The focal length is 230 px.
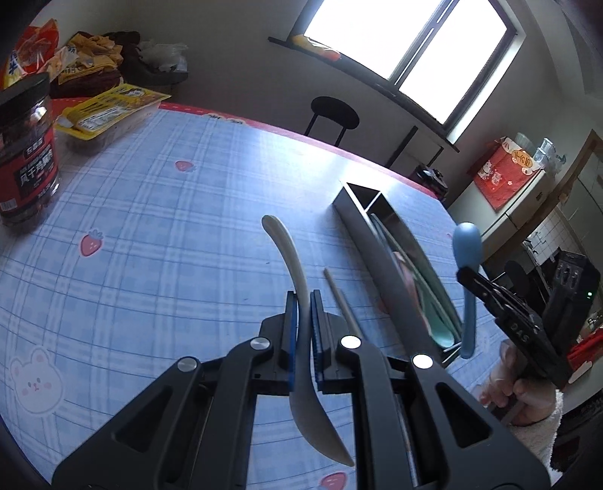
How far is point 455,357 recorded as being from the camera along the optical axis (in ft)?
0.650

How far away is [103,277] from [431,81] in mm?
1853

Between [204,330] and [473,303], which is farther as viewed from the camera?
[473,303]

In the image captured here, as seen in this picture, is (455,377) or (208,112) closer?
(455,377)

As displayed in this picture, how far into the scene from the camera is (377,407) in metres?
0.048

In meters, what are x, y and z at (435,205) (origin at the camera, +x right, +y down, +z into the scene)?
(0.420, -0.113, 0.635)

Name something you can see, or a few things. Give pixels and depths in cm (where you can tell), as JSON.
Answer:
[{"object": "metal utensil tray", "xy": [377, 260], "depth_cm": 27.4}, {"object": "white spoon", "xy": [304, 326], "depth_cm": 10.4}, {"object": "chopstick", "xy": [341, 298], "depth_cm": 23.7}, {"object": "red-labelled jar", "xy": [26, 151]}]

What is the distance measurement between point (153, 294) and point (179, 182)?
0.475 ft

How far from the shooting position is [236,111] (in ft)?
3.316

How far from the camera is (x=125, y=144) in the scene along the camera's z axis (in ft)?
0.786

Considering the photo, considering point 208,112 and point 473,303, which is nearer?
point 473,303

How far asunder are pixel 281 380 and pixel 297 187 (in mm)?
305

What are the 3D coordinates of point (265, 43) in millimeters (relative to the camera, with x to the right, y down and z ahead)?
(-166, -916, 775)

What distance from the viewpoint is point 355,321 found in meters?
0.224

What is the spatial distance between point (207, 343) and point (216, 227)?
0.395 feet

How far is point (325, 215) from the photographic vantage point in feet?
1.066

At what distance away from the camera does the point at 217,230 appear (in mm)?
226

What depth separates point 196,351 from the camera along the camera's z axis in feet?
0.478
